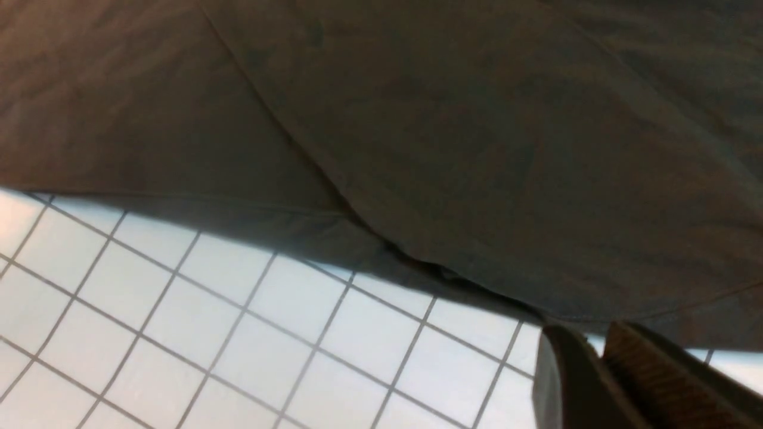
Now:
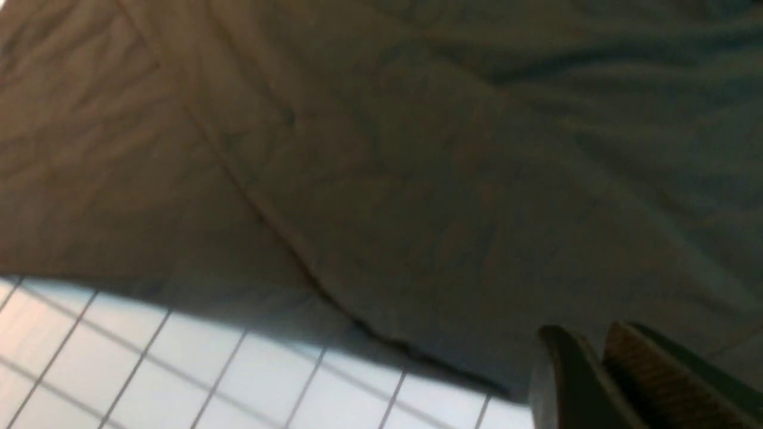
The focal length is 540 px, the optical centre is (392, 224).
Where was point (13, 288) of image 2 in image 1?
[44, 208]
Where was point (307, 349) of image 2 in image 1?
[337, 271]
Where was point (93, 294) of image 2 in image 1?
[122, 214]
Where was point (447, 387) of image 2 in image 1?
[479, 310]
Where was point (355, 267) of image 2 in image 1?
[386, 189]
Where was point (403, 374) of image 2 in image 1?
[434, 297]
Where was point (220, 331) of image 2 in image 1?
[250, 252]
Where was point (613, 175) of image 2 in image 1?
[661, 95]
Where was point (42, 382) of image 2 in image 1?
[77, 298]
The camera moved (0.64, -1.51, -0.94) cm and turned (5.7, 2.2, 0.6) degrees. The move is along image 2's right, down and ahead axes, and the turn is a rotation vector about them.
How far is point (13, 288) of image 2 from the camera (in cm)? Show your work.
In image 1: (44, 208)
Lens distortion: small
Corrected for the turn = (44, 208) rotated by (-5.7, -2.2, -0.6) degrees = (13, 266)
Disparity in y = 266 − 288 = -22 px
Pixels from centre = 266 − 224 = 42 px
Depth = (focal length × move down − pixels from centre × move ahead) ÷ disparity = (540 × (-1.51) − 42 × (-0.94)) ÷ (-22) = (-815.4 − (-39.48)) ÷ (-22) = -775.92 ÷ (-22) = 35.3 cm
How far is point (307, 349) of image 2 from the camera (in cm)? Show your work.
In image 1: (337, 271)
Lens distortion: small
Corrected for the turn = (337, 271) rotated by (-5.7, -2.2, -0.6) degrees = (316, 327)
Disparity in y = 327 − 349 = -22 px
Pixels from centre = 327 − 224 = 103 px
Depth = (focal length × move down − pixels from centre × move ahead) ÷ disparity = (540 × (-1.51) − 103 × (-0.94)) ÷ (-22) = (-815.4 − (-96.82)) ÷ (-22) = -718.58 ÷ (-22) = 32.7 cm
